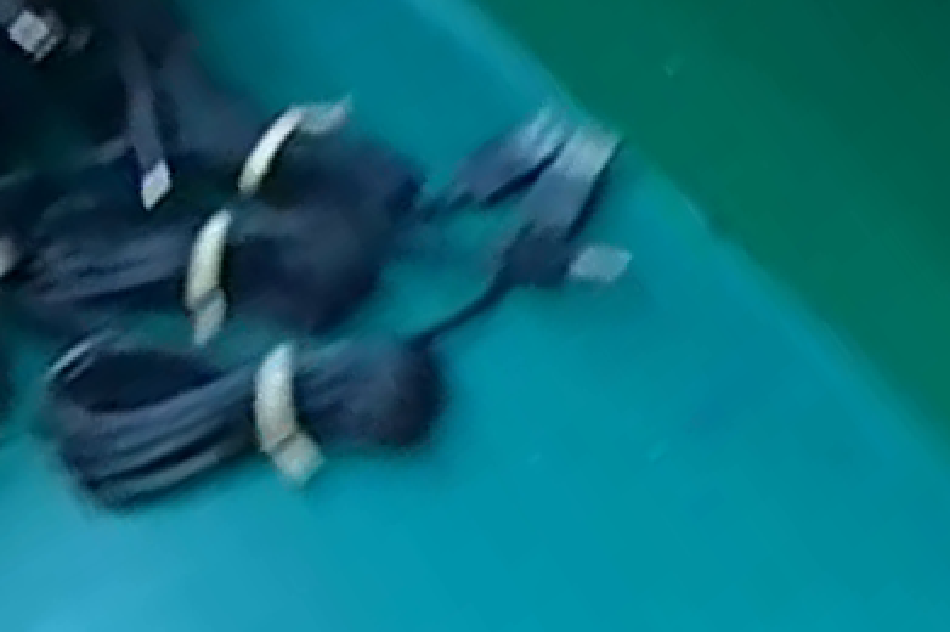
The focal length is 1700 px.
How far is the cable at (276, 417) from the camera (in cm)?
39.4
